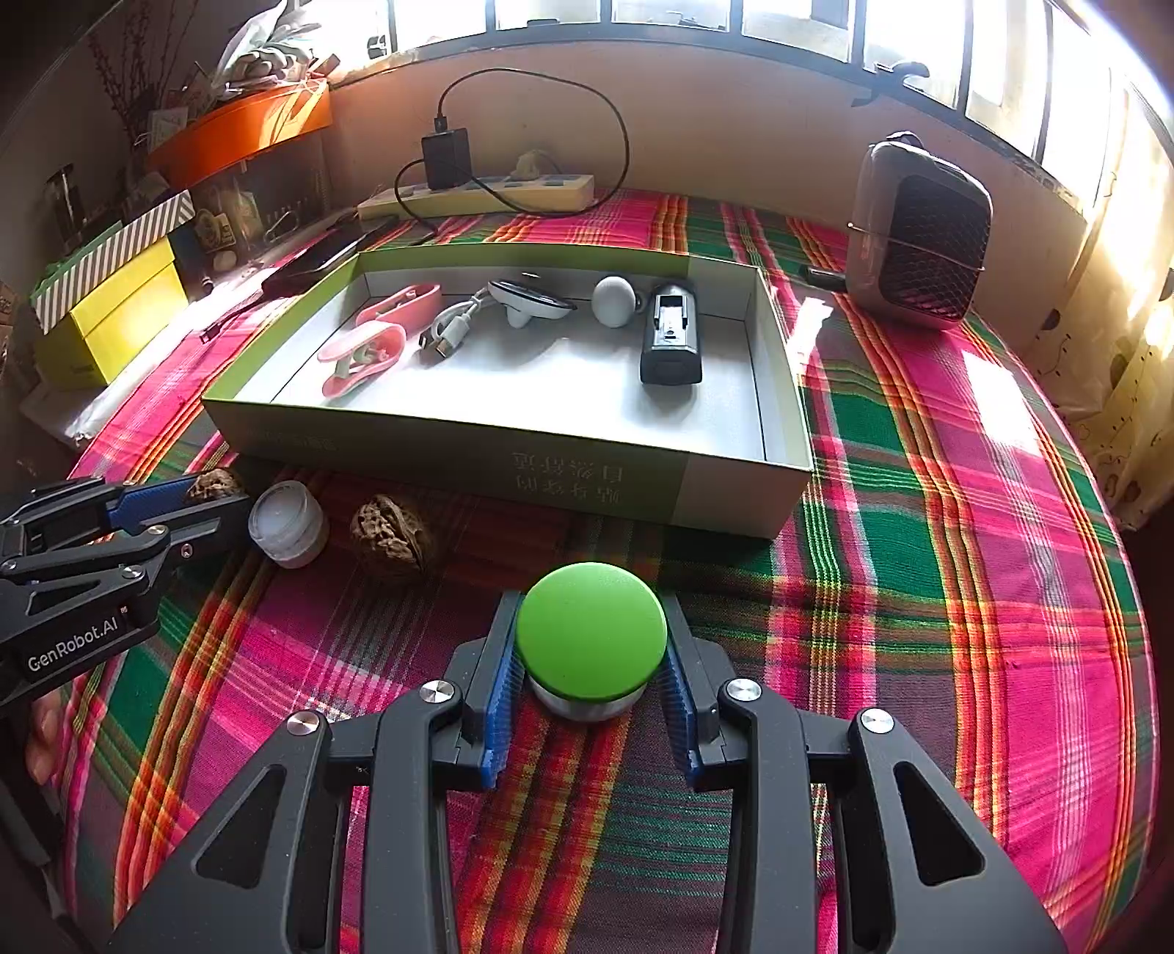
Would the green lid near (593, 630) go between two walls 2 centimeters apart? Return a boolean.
false
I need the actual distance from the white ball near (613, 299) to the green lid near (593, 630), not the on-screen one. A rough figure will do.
approximately 17 centimeters
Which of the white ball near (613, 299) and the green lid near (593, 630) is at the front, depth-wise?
the green lid
